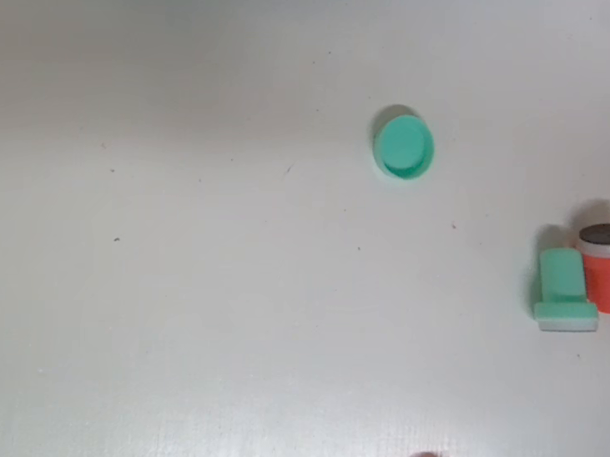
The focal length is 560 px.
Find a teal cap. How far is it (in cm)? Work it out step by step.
Pixel: (401, 147)
Opposite edges: (387, 122), (422, 174)
Apparent size = √((422 - 387)² + (174 - 122)²) = 63 px
Actual size ≈ 2.7 cm
Depth = focal length × actual size / apparent size = 560 × 2.7 / 63 = 24.0 cm
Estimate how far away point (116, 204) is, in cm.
22.5
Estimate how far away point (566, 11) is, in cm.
27.4
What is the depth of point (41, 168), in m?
0.218
